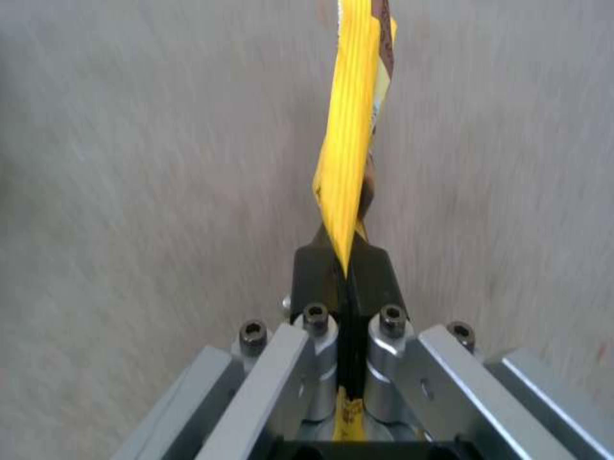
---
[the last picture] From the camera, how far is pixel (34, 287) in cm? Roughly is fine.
From where the picture was taken, pixel (34, 287) is about 17 cm away.

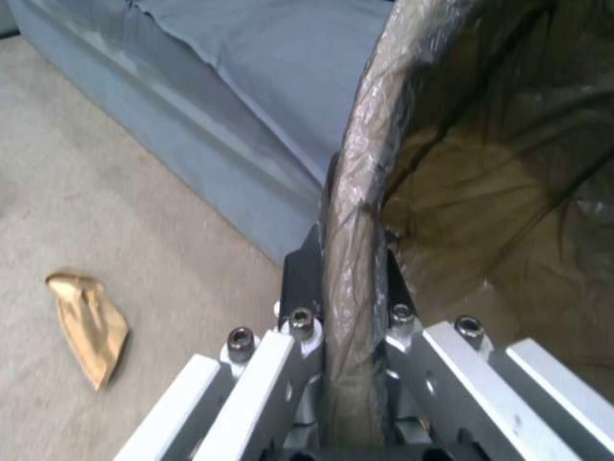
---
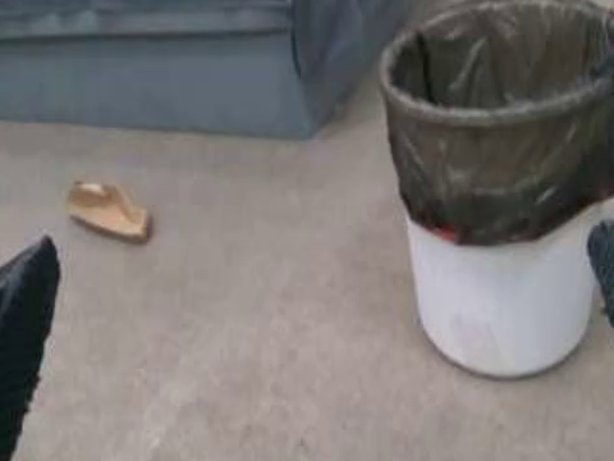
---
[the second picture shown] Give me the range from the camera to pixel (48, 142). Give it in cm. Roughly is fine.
The distance from the camera to pixel (48, 142) is 76 cm.

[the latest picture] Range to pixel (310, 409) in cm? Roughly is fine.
The z-distance from the camera to pixel (310, 409) is 74 cm.

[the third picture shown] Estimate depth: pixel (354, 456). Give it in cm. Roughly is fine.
Judging by eye, pixel (354, 456) is 68 cm from the camera.

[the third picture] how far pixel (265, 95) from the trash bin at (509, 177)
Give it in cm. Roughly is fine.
A straight line from pixel (265, 95) to the trash bin at (509, 177) would be 68 cm long.

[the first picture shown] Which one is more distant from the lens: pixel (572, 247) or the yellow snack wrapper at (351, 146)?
For pixel (572, 247) versus the yellow snack wrapper at (351, 146), the deeper object is pixel (572, 247).

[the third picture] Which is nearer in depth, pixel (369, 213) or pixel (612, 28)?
Comparing pixel (369, 213) with pixel (612, 28), the nearer to the camera is pixel (612, 28).

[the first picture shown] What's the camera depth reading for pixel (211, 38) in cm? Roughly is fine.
Along the camera's viewing axis, pixel (211, 38) is 28 cm out.

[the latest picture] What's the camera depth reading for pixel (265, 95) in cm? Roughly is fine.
Pixel (265, 95) has a depth from the camera of 120 cm.

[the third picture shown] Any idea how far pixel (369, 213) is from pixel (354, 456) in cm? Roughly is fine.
distance from pixel (369, 213) to pixel (354, 456) is roughly 39 cm

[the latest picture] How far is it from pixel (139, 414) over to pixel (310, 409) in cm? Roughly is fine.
The distance of pixel (139, 414) from pixel (310, 409) is about 21 cm.

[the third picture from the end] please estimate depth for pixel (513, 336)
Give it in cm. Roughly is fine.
The estimated depth of pixel (513, 336) from the camera is 18 cm.

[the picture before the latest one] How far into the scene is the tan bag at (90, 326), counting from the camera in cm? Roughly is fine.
The estimated depth of the tan bag at (90, 326) from the camera is 47 cm.

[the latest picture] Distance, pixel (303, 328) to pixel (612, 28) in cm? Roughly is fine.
Pixel (612, 28) lies at a distance from pixel (303, 328) of about 45 cm.

